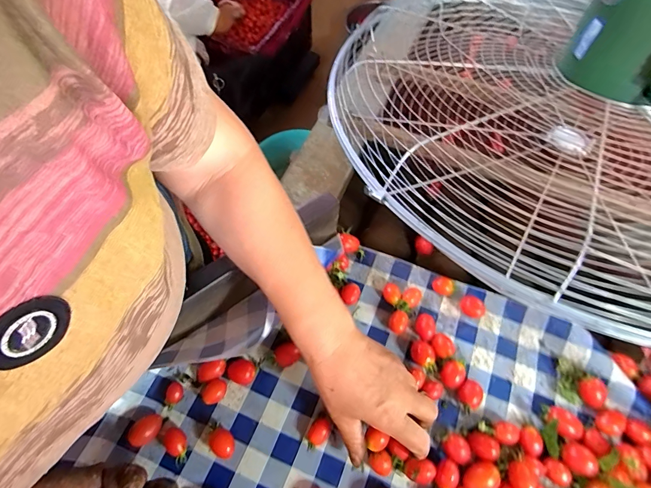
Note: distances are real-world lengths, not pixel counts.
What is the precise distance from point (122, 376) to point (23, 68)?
0.548 ft

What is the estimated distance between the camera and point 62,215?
0.157 meters

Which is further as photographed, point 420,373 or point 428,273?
point 428,273

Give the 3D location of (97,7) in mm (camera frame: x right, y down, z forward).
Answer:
(-91, -95, 148)

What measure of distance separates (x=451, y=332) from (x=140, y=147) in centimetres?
39.6

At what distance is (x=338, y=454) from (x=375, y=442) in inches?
1.75

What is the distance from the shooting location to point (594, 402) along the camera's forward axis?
40.9 cm

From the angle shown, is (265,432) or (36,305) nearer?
(36,305)

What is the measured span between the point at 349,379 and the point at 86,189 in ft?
0.832

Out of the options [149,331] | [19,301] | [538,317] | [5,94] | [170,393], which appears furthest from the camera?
[538,317]

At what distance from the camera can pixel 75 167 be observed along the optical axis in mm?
151

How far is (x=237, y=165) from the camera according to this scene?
30.1 cm

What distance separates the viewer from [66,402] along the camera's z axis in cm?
19.6

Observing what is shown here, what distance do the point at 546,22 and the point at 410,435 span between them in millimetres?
826

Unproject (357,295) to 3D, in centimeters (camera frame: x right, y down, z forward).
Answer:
(4.0, 6.4, 46.1)

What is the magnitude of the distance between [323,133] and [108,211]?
491 mm

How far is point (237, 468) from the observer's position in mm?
369

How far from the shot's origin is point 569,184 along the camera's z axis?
1.657 feet

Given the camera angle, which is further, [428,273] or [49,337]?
[428,273]

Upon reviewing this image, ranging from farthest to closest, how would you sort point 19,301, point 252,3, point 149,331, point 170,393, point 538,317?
1. point 252,3
2. point 538,317
3. point 170,393
4. point 149,331
5. point 19,301

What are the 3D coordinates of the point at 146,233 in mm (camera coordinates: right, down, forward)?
(-95, -6, 195)

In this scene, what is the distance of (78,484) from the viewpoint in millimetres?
280

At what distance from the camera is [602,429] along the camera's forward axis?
39.9 cm
